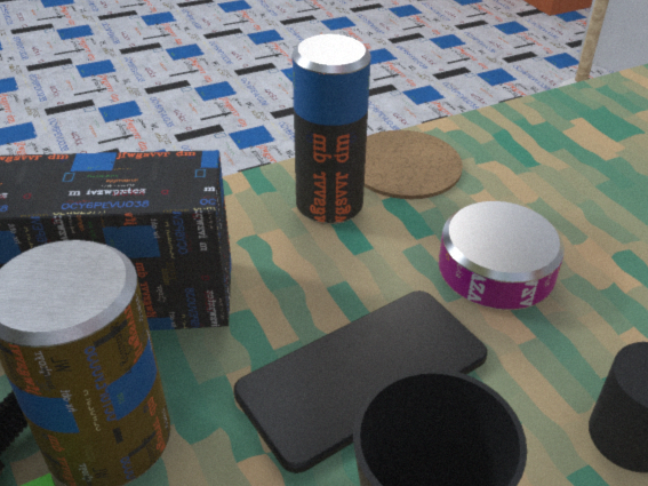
what is distance of the spot at x=66, y=436 to the camera
[m] Reply in plain English. -> From the lens, the spot at x=66, y=436 is about 0.345 metres away.
Is the box located at x=104, y=207 nearer the camera than the can located at x=80, y=360 is? Write 1 for yes and 0 for no. -> 0
What depth does the camera see the coaster located at x=410, y=165 at? [m] Reply in plain English. -> In this image, the depth of the coaster located at x=410, y=165 is roughly 0.603 metres.
Estimate the camera's range to the cylinder located at x=646, y=406. [m] Reply in plain English. -> Looking through the camera, the cylinder located at x=646, y=406 is about 0.353 metres away.
What depth does the camera see the spot at x=169, y=401 at? [m] Reply in plain English. -> The spot at x=169, y=401 lies at roughly 0.424 metres from the camera.
